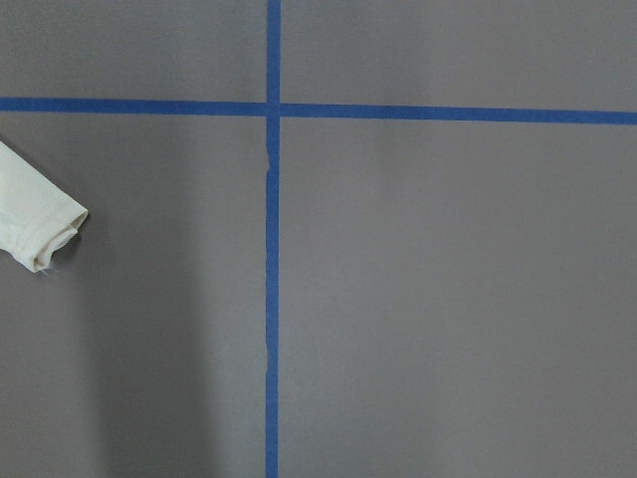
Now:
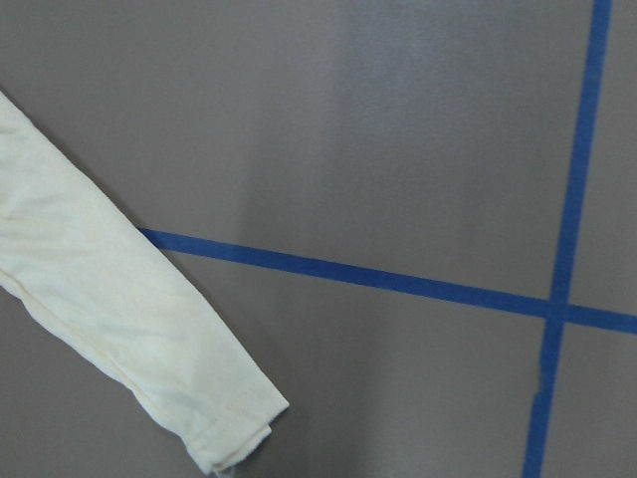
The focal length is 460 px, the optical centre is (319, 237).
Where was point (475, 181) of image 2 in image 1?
[198, 20]
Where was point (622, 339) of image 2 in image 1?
[320, 122]
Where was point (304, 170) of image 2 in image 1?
[63, 28]
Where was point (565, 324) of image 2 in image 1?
[280, 118]
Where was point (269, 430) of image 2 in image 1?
[75, 231]
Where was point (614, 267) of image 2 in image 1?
[307, 71]
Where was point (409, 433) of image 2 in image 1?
[183, 216]
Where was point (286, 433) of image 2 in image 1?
[92, 234]
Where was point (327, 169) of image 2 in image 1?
[82, 24]
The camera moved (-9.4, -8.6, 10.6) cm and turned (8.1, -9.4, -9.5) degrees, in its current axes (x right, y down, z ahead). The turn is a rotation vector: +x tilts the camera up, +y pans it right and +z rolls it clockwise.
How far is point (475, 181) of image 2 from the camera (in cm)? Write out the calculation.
Match in image 1: (198, 20)
Lens distortion: small
Corrected for the turn = (198, 20) rotated by (-8.1, 9.4, 9.5) degrees = (309, 89)
Disparity in x = 309 - 475 = -166 px
Pixels from centre = 309 - 319 = -10 px
Depth = (focal length * move right - pixels from centre * move ahead) / disparity = (460 * (-9.4) - (-10) * 10.6) / (-166) = (-4324 - (-106)) / (-166) = -4218 / (-166) = 25.4 cm
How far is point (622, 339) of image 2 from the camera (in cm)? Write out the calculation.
Match in image 1: (320, 122)
Lens distortion: small
Corrected for the turn = (320, 122) rotated by (-8.1, 9.4, 9.5) degrees = (409, 196)
Disparity in x = 409 - 622 = -213 px
Pixels from centre = 409 - 319 = 90 px
Depth = (focal length * move right - pixels from centre * move ahead) / disparity = (460 * (-9.4) - 90 * 10.6) / (-213) = (-4324 - 954) / (-213) = -5278 / (-213) = 24.8 cm
